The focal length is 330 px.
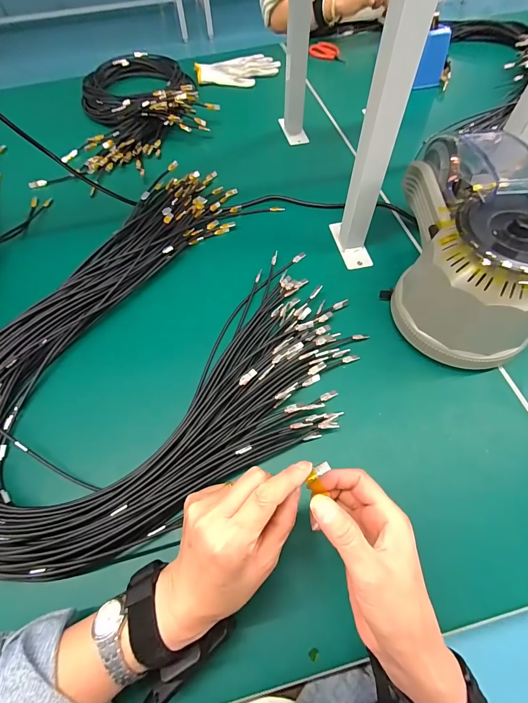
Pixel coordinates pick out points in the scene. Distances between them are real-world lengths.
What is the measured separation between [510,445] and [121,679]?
40.3 centimetres

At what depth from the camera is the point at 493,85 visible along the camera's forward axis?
737 mm

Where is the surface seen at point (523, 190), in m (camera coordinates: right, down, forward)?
(0.257, -0.160, 0.328)

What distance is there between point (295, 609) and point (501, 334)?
34.8cm

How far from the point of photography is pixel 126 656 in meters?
0.225

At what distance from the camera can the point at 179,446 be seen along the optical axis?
346mm

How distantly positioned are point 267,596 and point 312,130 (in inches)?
30.45

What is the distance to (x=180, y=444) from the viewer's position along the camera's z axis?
1.136 feet

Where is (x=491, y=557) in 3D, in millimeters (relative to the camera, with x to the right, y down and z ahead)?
(220, 200, 321)

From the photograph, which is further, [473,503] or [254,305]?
[254,305]

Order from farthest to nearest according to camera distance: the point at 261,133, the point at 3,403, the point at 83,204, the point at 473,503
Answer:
the point at 261,133
the point at 83,204
the point at 3,403
the point at 473,503

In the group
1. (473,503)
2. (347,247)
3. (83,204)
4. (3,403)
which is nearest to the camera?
(473,503)

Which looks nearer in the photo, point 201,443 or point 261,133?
point 201,443

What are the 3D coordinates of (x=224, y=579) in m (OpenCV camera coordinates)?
(-0.025, 0.143, 0.207)

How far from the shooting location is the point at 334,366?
1.337 ft

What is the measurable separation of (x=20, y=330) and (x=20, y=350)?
25 mm

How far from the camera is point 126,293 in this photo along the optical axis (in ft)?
1.539

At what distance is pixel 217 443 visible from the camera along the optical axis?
35.2cm

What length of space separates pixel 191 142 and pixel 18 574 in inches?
28.29

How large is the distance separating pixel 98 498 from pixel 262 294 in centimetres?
30.9

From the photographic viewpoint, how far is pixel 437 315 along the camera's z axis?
40.0 centimetres

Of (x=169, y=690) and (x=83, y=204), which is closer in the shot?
(x=169, y=690)

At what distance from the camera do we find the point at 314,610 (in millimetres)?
294
